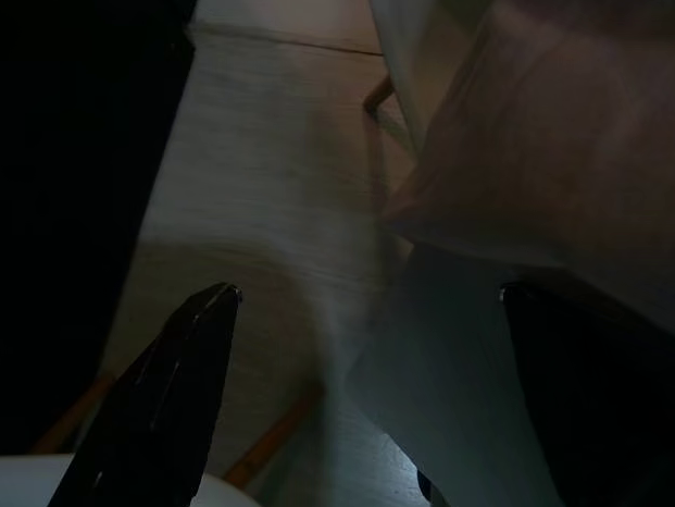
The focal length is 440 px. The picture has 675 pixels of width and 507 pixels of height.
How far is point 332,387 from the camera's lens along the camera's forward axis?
64.8 centimetres

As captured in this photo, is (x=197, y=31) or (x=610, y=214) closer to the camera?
(x=610, y=214)

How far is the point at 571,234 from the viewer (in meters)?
0.082

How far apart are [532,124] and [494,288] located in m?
0.039

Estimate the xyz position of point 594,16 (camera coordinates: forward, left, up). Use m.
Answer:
(0.084, -0.050, 0.046)

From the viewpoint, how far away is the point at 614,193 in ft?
0.246

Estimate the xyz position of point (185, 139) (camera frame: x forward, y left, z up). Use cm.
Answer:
(79.3, 27.3, 20.3)

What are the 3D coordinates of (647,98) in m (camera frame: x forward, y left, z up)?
(0.075, -0.053, 0.027)

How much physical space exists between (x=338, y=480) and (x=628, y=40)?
651 millimetres

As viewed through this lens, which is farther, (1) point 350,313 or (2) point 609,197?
(1) point 350,313

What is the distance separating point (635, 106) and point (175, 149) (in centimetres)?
80.9

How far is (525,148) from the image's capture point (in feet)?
0.308

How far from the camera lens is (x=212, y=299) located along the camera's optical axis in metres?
0.096

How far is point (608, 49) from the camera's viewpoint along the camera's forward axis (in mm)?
80

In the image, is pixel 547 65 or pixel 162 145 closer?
pixel 547 65

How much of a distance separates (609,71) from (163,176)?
2.615 ft

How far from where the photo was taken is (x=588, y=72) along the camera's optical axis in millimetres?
82

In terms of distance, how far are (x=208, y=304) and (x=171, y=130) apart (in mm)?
780

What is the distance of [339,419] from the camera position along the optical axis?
63.9 centimetres

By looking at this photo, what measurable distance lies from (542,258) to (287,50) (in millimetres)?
812

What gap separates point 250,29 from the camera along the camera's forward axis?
2.682 feet
